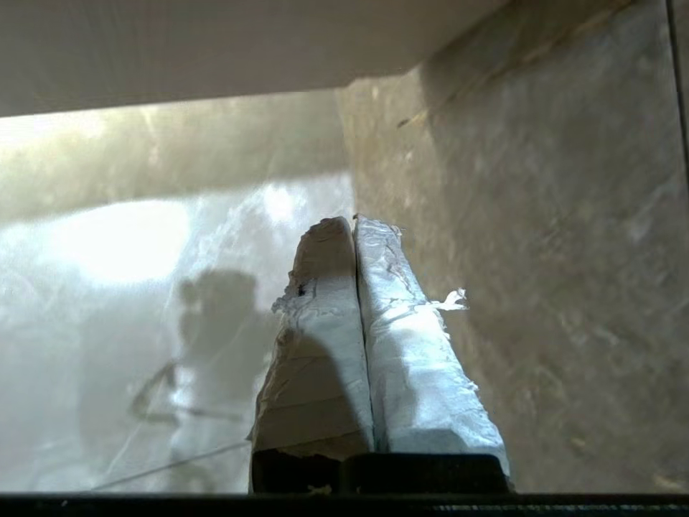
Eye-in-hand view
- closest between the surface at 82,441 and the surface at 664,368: the surface at 664,368
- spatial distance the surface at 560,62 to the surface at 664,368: 0.196 meters
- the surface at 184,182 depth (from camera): 0.568 meters
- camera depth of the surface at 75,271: 0.518 meters
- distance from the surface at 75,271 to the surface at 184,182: 0.167 meters
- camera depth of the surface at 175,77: 0.338 meters
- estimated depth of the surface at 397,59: 0.402 meters
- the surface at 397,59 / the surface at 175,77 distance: 0.188 meters
